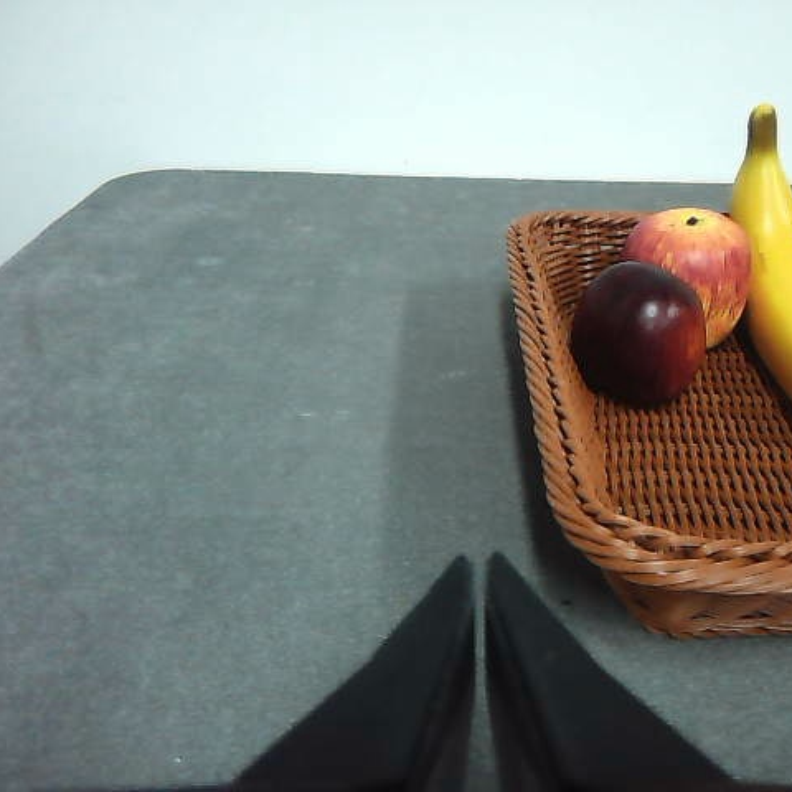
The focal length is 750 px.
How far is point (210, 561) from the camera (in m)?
0.279
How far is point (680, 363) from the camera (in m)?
0.339
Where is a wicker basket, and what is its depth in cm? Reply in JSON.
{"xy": [726, 518], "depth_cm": 29.7}
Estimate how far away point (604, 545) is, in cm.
21.1
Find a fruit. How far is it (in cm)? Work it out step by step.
Position in the image: (693, 243)
Endpoints: (655, 213), (743, 307)
Apparent span = sqrt((743 - 655)^2 + (307 - 213)^2) = 129 px
Actual span ≈ 6.7 cm
Distance from the camera = focal length * actual span / apparent span = 750 * 6.7 / 129 = 39.0 cm
